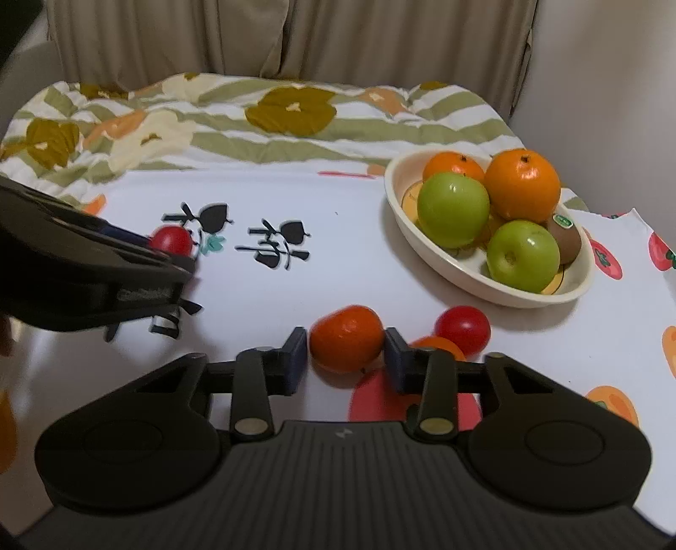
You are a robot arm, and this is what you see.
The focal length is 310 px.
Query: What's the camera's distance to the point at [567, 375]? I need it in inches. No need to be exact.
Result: approx. 7 inches
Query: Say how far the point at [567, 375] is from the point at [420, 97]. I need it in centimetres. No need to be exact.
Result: approx. 110 centimetres
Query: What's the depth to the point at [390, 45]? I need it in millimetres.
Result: approx. 1043 millimetres
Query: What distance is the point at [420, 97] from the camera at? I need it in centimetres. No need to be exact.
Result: approx. 103 centimetres
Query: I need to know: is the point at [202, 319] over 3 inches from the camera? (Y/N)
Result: Y
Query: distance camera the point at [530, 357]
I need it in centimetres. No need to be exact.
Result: approx. 18 centimetres
